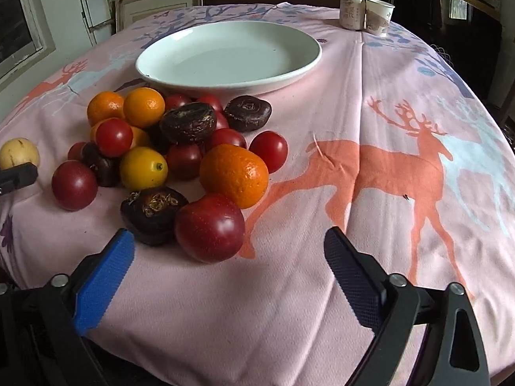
Q: Which direction, left or right from the camera's perspective, does the paper cup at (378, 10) travel if someone pushes it directly away from the red apple-like fruit at (209, 227)?
A: right
Q: Would it be incorrect to say the red apple-like fruit at (209, 227) sits farther from the lens than the paper cup?
A: yes
Q: If the arm must stay on the far side of the paper cup from the red apple-like fruit at (209, 227), which side of the paper cup should it be on, left or right?
A: right
Q: With two side-by-side cameras at this spot, which would have the smaller pixel offset between views: the red apple-like fruit at (209, 227) or the paper cup?
A: the paper cup
Q: After applying np.flipud to the image, which would appear higher, the paper cup or the red apple-like fruit at (209, 227)?
A: the red apple-like fruit
